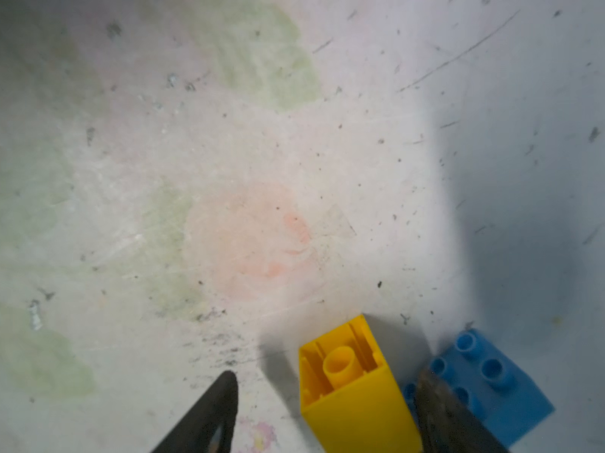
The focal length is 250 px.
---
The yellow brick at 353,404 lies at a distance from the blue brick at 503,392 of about 0.057 m.
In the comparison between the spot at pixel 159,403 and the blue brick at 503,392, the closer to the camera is the blue brick at 503,392.
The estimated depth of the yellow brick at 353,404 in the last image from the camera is 0.080 m.
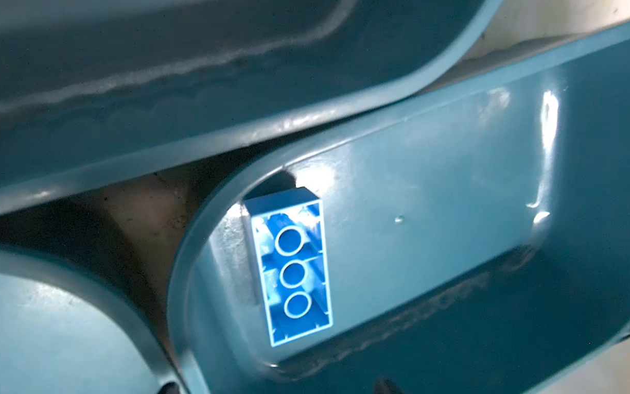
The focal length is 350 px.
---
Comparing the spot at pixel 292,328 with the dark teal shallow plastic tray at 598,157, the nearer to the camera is the spot at pixel 292,328.
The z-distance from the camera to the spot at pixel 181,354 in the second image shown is 0.098 m.
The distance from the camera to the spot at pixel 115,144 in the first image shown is 0.092 m.
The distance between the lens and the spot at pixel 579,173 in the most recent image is 0.219 m.
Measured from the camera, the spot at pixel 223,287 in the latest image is 0.166 m away.
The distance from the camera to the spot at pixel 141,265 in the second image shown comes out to 0.150 m.
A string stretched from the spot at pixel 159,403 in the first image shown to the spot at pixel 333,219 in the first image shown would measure 0.105 m.
